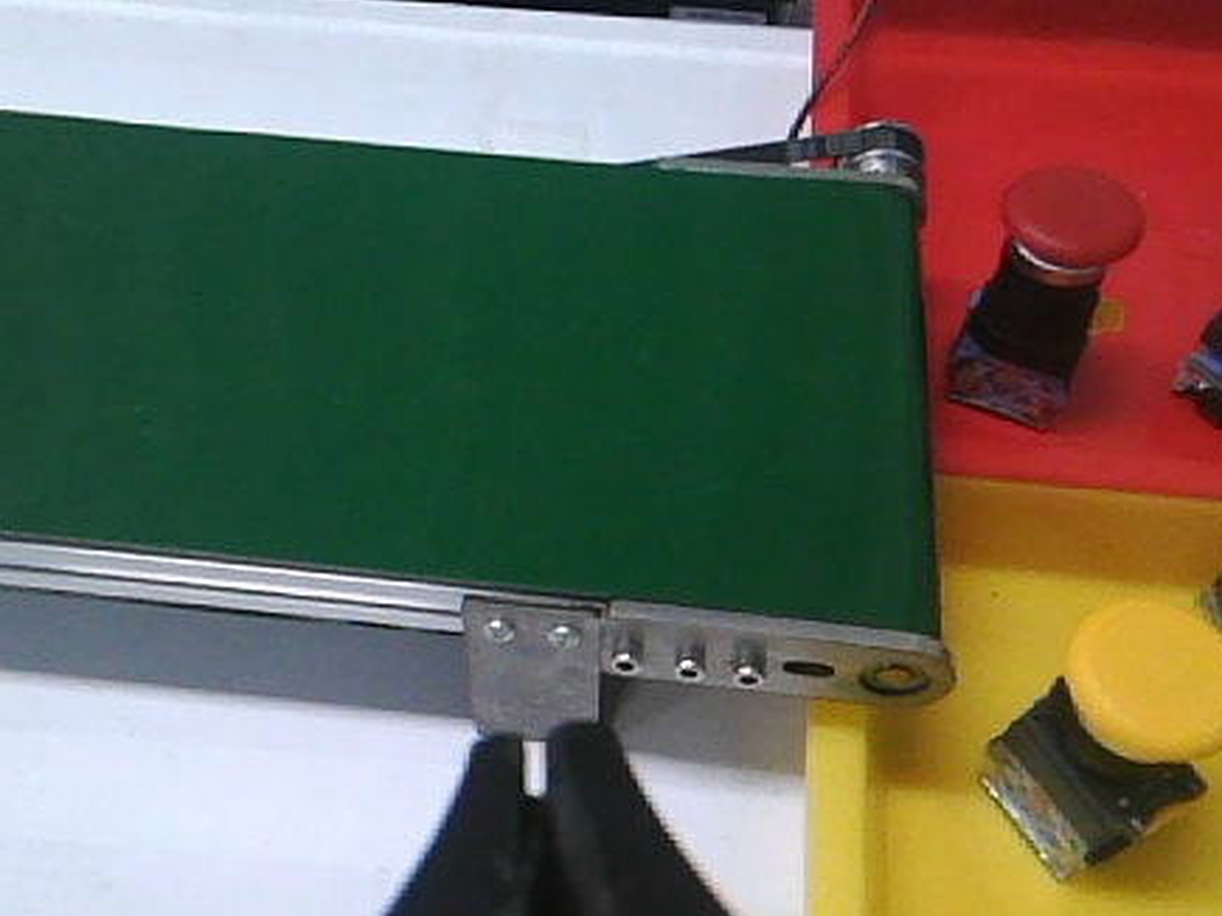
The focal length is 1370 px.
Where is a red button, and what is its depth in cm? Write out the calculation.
Pixel: (1074, 214)
Opposite edges: (1004, 217), (1141, 217)
Size in the image = 1141 - 1004 = 137 px
Physical size ≈ 3.6 cm
Distance from the camera = focal length * physical size / size in the image = 1370 * 3.6 / 137 = 36.0 cm
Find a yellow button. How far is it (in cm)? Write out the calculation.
Pixel: (1153, 678)
Opposite edges: (1126, 602), (1187, 759)
Size in the image = sqrt((1187 - 1126)^2 + (759 - 602)^2) = 168 px
Physical size ≈ 3.5 cm
Distance from the camera = focal length * physical size / size in the image = 1370 * 3.5 / 168 = 28.5 cm
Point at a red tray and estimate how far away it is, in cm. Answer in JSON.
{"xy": [1217, 80], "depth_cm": 52.4}
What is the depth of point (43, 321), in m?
0.373
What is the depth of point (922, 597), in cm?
31.6
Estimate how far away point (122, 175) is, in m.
0.407
